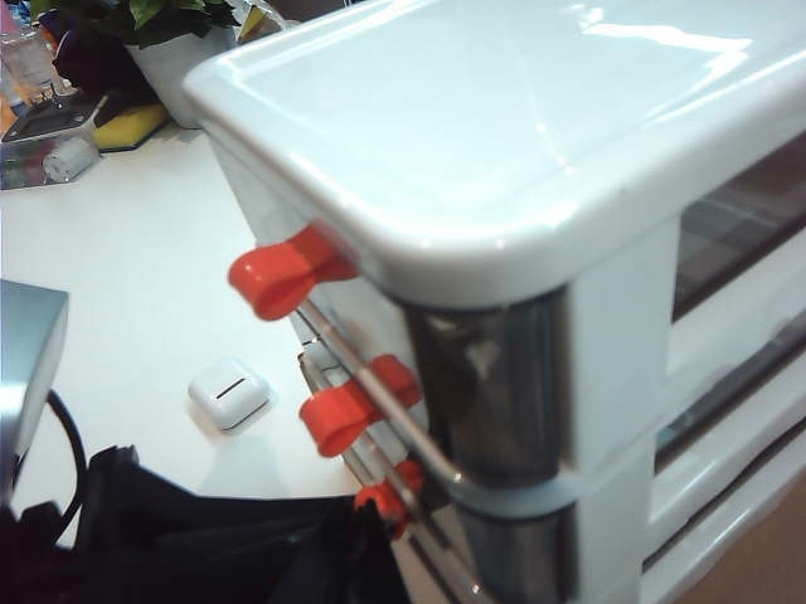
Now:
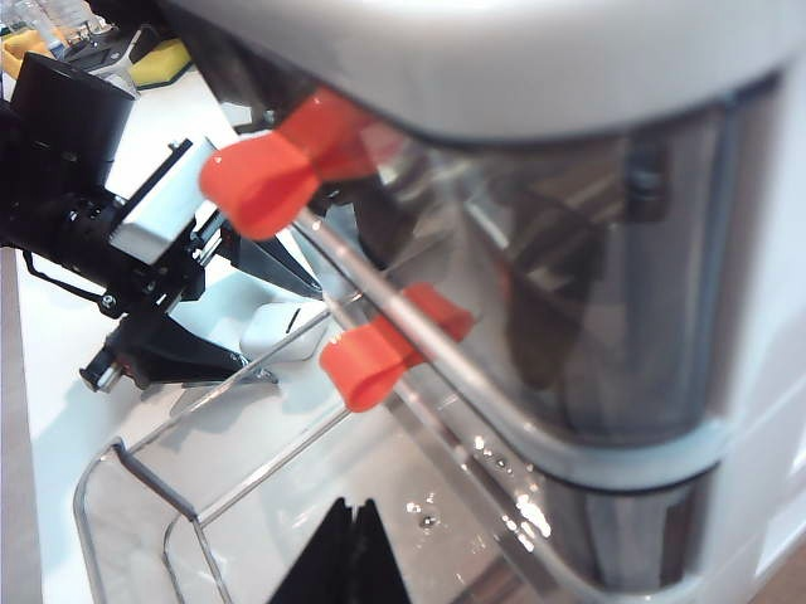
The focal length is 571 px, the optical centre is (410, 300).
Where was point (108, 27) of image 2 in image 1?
[74, 90]
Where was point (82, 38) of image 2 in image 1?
[46, 98]
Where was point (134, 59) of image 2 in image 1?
[98, 123]
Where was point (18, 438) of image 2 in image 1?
out of view
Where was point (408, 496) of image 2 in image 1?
hidden
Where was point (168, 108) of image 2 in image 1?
[130, 173]
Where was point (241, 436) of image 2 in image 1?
hidden
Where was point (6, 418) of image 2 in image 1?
out of view
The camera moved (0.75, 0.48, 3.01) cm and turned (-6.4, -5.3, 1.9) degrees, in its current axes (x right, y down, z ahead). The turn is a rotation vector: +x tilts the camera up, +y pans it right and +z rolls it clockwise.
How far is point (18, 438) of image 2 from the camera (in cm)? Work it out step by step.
Same point in image 1: out of view, so can't triangulate
Depth by eye ≈ 40.2 cm
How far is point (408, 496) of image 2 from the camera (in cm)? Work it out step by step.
Same point in image 1: hidden, so can't triangulate
Depth by eye ≈ 28.5 cm
